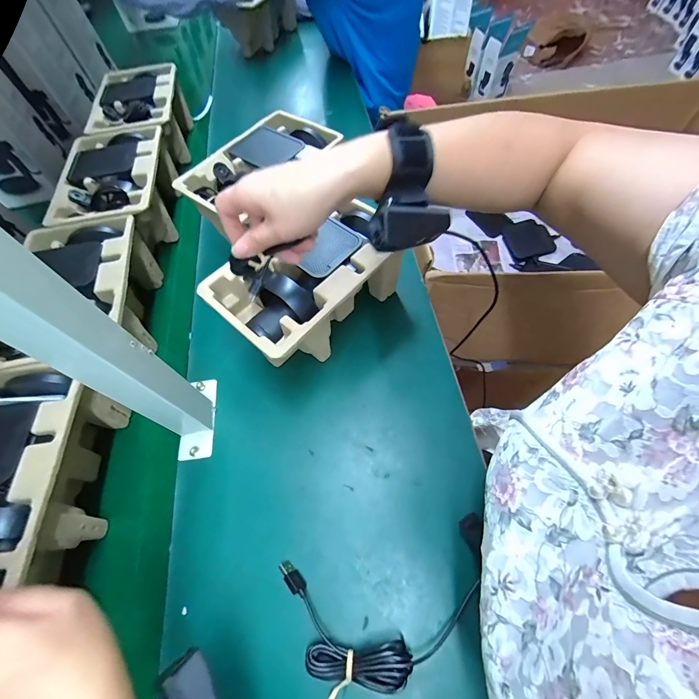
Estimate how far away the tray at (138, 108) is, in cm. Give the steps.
Opposite edges: (84, 126), (193, 126)
True size ≈ 21.7 cm
Apparent size = 193 - 84 = 109 px
Focal length ≈ 340 px
Depth = focal length · true size / apparent size = 340 · 21.7 / 109 = 67.7 cm
